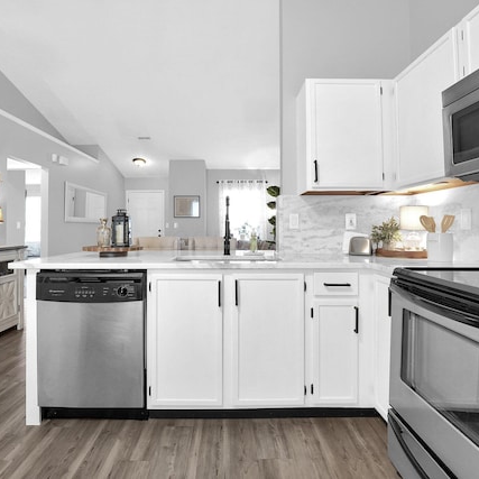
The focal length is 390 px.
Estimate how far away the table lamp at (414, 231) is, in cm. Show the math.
Endpoints: (413, 205), (413, 251)
Physical span ≈ 29.0 cm
Span in pixels = 251 - 205 = 46 px
Depth = focal length × physical span / span in pixels = 390 × 29.0 / 46 = 245.9 cm
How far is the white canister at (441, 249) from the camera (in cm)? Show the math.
Endpoints: (439, 232), (439, 262)
Physical span ≈ 16.1 cm
Span in pixels = 262 - 232 = 30 px
Depth = focal length × physical span / span in pixels = 390 × 16.1 / 30 = 209.3 cm
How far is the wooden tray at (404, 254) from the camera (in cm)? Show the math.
Endpoints: (375, 252), (427, 254)
Physical span ≈ 32.7 cm
Span in pixels = √((427 - 375)² + (254 - 252)²) = 52 px
Depth = focal length × physical span / span in pixels = 390 × 32.7 / 52 = 245.3 cm
